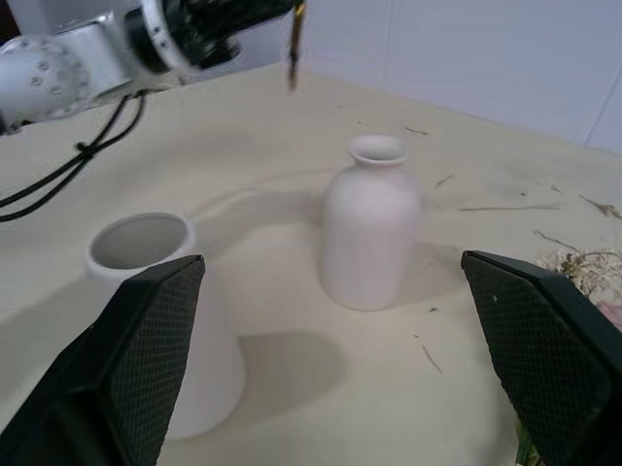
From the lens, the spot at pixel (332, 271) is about 35 cm away.
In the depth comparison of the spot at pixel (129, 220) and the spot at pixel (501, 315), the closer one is the spot at pixel (501, 315).
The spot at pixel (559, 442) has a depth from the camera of 7 cm.
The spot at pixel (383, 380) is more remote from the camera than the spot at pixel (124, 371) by 24 cm.
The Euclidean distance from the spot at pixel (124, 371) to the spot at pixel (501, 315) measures 8 cm.
